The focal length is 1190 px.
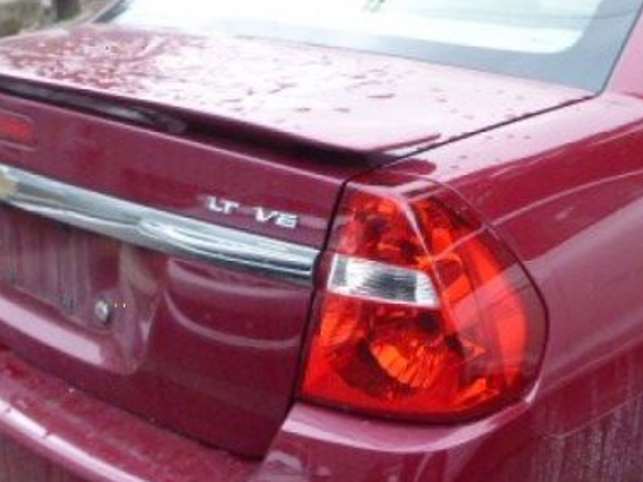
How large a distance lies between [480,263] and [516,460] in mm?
305

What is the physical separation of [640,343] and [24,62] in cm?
130

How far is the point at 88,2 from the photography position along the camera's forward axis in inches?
466

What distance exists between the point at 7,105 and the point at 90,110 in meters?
0.24

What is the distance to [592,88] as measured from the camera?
84.2 inches

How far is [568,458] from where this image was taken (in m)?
1.86

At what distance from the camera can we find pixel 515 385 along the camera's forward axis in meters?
1.77

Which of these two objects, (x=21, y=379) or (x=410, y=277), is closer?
(x=410, y=277)

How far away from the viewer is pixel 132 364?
2.06 m

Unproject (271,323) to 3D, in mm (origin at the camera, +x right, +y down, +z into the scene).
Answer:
(-74, 125, 1831)

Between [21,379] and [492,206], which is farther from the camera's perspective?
[21,379]

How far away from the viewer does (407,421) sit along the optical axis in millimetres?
1758

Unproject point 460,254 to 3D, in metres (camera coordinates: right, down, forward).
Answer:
(0.21, 0.02, 1.75)

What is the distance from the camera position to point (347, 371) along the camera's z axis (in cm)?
178

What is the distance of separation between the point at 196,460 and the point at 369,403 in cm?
34

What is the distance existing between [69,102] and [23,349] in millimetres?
497

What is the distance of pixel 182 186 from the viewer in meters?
1.90

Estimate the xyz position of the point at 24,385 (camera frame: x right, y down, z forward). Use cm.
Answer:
(-54, 26, 225)

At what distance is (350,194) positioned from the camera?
5.76 feet

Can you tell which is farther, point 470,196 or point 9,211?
point 9,211

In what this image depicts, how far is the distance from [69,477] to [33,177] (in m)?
0.53
